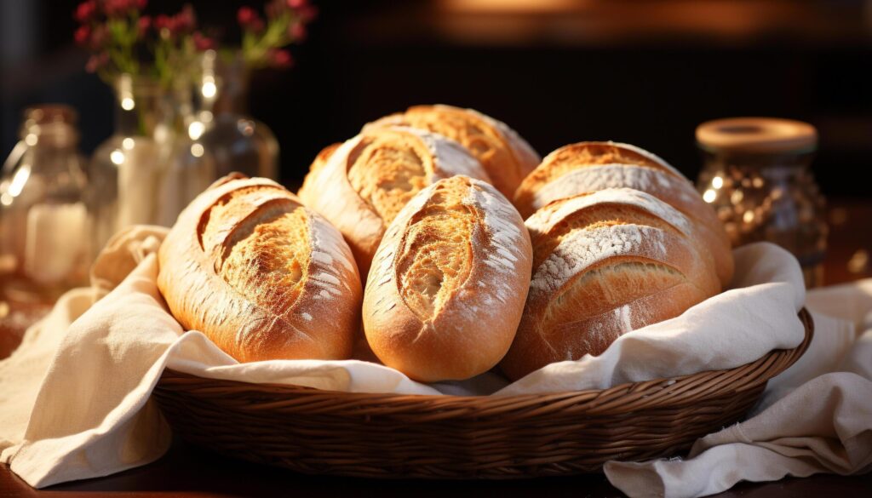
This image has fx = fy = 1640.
distance the woven basket rim @ (615, 392) and the glass jar @ (766, 186)
In centimetres, please. No need to be exact. Reply in plain English.
Answer:
About 37 centimetres apart.
Depth reading at the crusty bread roll @ (605, 274), in centimetres? No need to be exact. Reply in plain English.
Answer:
I'd say 105 centimetres.
Tell me the distance from the viewpoint to the glass jar @ (766, 186). In centimetres, please. No need to be exact. Reply in plain English.
Answer:
Its depth is about 128 centimetres.
